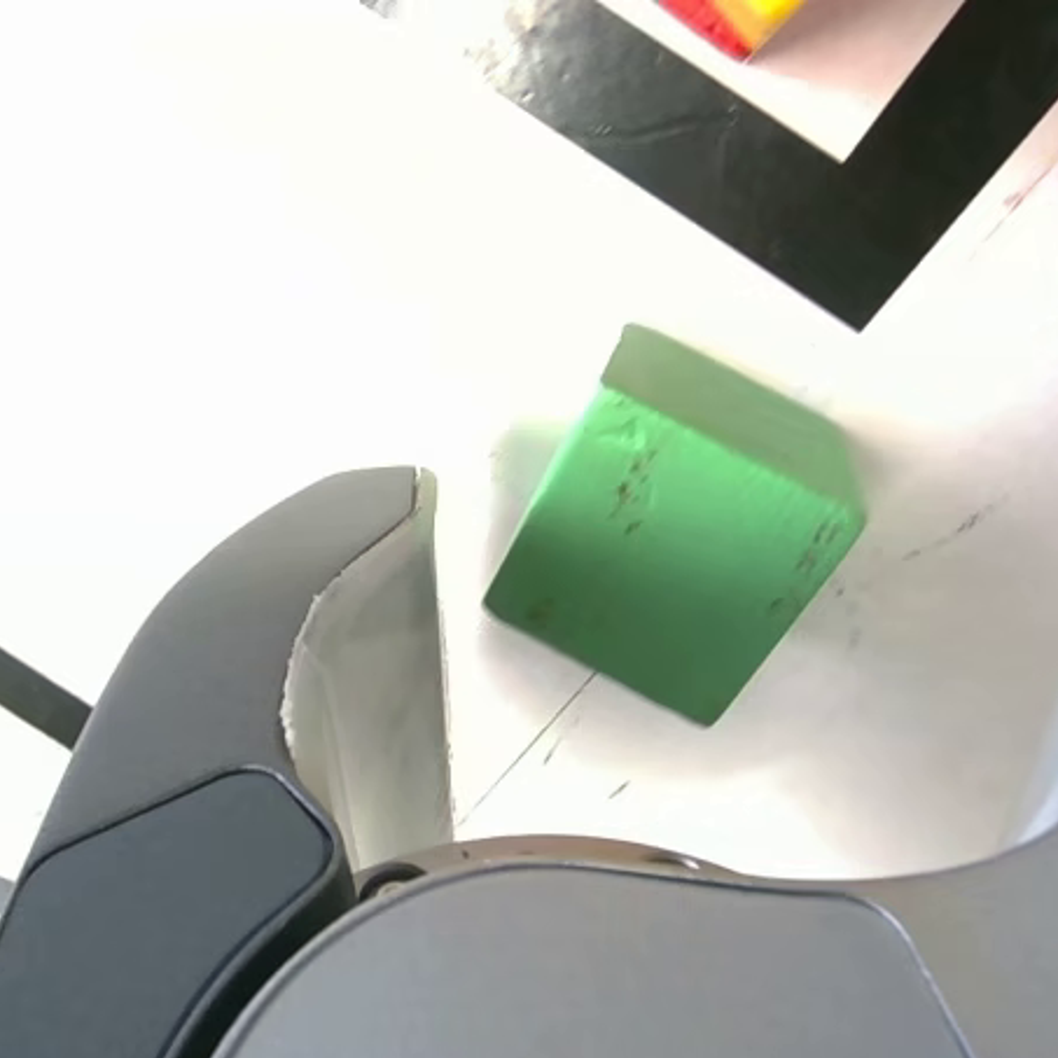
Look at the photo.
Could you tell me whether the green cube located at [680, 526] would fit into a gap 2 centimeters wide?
No
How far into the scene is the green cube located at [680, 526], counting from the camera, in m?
0.123 meters
